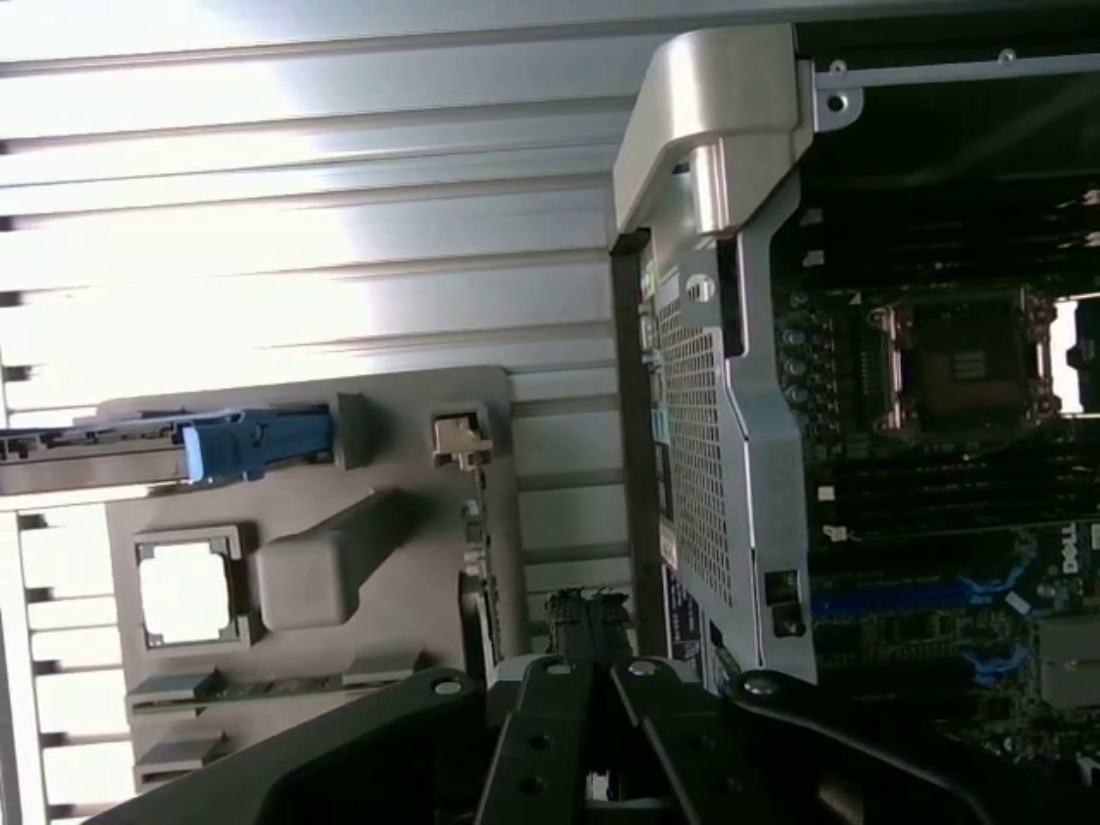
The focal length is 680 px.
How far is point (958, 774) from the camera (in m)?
0.082
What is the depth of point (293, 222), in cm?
35.9
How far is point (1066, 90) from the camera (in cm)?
21.9
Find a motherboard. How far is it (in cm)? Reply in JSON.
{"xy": [937, 310], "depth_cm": 34.3}
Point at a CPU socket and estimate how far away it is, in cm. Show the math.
Position in the image: (968, 356)
Endpoints: (886, 374), (1051, 361)
Apparent span = √((1051 − 886)² + (374 − 361)²) = 166 px
Real span ≈ 8.4 cm
Depth = focal length × real span ÷ apparent span = 680 × 8.4 ÷ 166 = 34.4 cm
